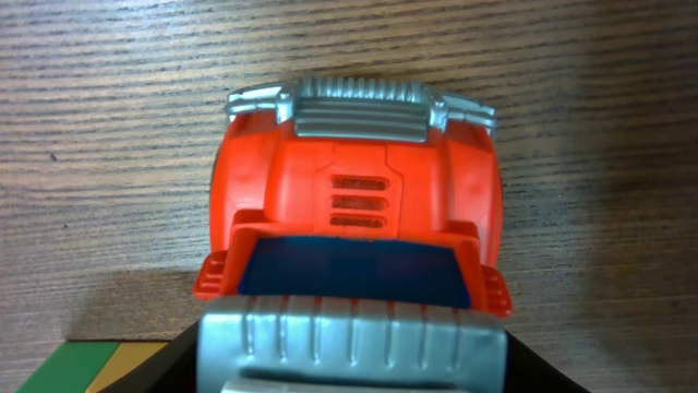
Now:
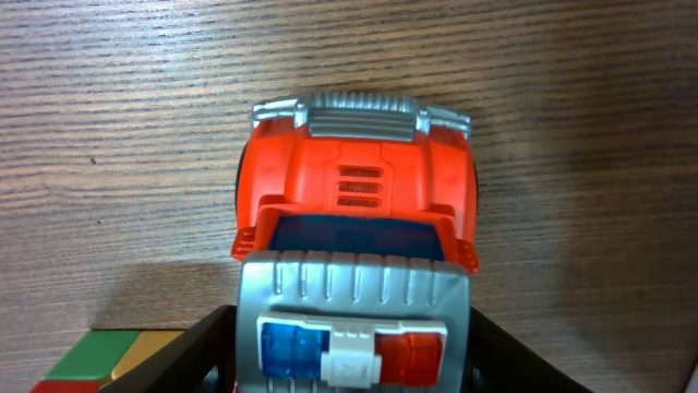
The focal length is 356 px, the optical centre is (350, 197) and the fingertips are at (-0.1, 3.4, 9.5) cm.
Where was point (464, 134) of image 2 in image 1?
[487, 130]
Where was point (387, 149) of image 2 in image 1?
[394, 153]
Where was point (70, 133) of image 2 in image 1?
[24, 126]
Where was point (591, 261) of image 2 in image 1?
[621, 269]
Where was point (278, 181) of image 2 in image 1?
[257, 193]
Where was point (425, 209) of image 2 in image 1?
[442, 228]
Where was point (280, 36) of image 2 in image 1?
[266, 9]
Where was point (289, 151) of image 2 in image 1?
[270, 154]
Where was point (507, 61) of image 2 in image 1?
[538, 40]
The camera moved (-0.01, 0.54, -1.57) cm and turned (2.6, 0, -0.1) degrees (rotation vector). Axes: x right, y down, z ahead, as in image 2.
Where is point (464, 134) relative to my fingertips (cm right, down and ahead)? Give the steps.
Same point in image 1: (487, 130)
Lens distortion: small
With the camera's turn undone = (487, 130) rotated by (-2.6, 0, 0.1) degrees = (486, 147)
Shift in x = 486 − 464 = 22 px
Pixels from centre = 486 − 350 = 136 px
Depth = (focal length × move right − pixels from centre × move ahead) / shift = (356 × (-0.01) − 136 × (-1.57)) / 22 = (-3.56 − (-213.52)) / 22 = 209.96 / 22 = 9.5 cm
Right of the camera = (x − centre x) × depth / focal length = (464 − 350) × 9.5 / 356 = 3.0 cm
Down from the camera = (y − centre y) × depth / focal length = (134 − 197) × 9.5 / 356 = -1.7 cm
From the fingertips = (right, down, depth) − fingertips = (3.0, -1.7, 9.5) − (-0.1, 3.4, 9.5) = (3.1, -5.1, 0.0) cm
Would the fingertips close on that exact spot? no
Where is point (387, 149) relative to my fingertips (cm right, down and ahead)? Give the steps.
Same point in image 1: (394, 153)
Lens distortion: small
With the camera's turn undone = (394, 153) rotated by (-2.6, 0, 0.1) degrees = (394, 169)
Shift in y = 169 − 149 = 20 px
Pixels from centre = 169 − 197 = -28 px
Depth = (focal length × move down − pixels from centre × move ahead) / shift = (356 × 0.54 − (-28) × (-1.57)) / 20 = (192.24 − 43.96) / 20 = 148.28 / 20 = 7.4 cm
Right of the camera = (x − centre x) × depth / focal length = (387 − 350) × 7.4 / 356 = 0.8 cm
Down from the camera = (y − centre y) × depth / focal length = (149 − 197) × 7.4 / 356 = -1.0 cm
From the fingertips = (right, down, depth) − fingertips = (0.8, -1.0, 7.4) − (-0.1, 3.4, 9.5) = (0.9, -4.4, -2.1) cm
Would the fingertips close on that exact spot? no
